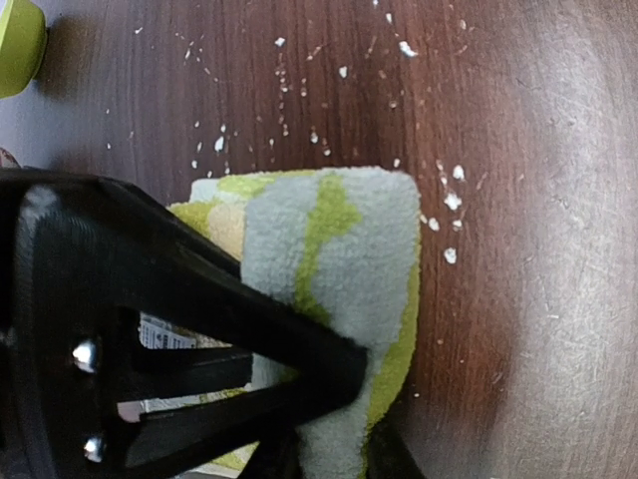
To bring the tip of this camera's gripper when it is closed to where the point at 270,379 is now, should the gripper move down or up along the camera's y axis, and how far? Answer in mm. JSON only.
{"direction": "up", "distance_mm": 19}

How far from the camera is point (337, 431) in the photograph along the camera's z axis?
0.261ft

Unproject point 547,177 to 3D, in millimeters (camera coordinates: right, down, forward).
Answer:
(59, -19, 75)

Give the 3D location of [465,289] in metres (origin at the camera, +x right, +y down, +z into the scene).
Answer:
(0.039, 0.011, 0.089)

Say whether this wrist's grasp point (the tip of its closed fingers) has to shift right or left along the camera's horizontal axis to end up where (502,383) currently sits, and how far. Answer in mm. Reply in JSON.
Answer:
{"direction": "right", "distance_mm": 52}

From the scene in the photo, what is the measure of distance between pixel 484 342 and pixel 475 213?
0.124 ft

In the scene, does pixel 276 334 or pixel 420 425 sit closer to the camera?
pixel 276 334

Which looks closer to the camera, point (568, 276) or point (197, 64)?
point (568, 276)

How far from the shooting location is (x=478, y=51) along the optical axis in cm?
7.7

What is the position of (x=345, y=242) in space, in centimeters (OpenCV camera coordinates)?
(0.4, -0.1, 7.6)

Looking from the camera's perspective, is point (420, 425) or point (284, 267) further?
point (420, 425)

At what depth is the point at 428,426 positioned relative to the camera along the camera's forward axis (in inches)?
3.90

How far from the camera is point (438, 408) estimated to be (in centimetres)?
9.7

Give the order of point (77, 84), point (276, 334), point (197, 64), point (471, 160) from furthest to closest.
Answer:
point (77, 84) → point (197, 64) → point (471, 160) → point (276, 334)

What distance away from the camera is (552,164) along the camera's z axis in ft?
0.243

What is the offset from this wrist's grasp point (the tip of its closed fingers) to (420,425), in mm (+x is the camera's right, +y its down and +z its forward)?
(30, 7, 7)

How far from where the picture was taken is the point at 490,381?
8.9cm

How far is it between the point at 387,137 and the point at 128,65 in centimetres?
15.1

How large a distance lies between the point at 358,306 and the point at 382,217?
0.022 m

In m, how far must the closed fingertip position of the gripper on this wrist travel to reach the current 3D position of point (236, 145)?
0.100

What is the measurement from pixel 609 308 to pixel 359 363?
7.3 cm

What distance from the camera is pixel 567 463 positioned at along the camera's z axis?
0.257ft

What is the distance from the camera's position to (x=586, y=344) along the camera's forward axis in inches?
2.94

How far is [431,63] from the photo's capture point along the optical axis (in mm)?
83

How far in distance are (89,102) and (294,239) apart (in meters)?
0.192

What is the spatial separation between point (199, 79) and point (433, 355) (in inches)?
5.34

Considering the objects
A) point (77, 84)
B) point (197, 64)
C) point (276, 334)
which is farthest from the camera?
point (77, 84)
